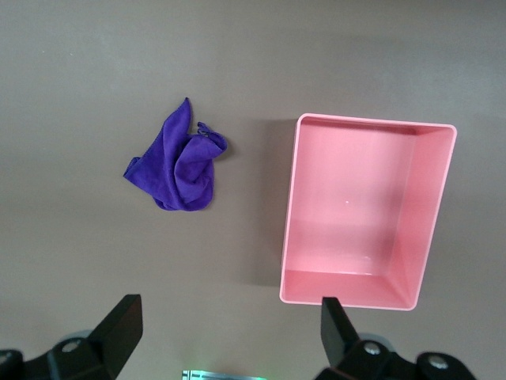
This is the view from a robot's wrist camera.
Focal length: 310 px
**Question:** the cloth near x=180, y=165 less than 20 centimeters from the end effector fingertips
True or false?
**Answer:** false

